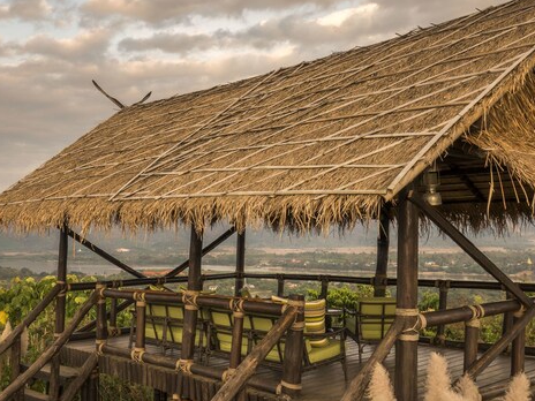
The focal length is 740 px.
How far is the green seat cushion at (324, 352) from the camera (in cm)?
640.6
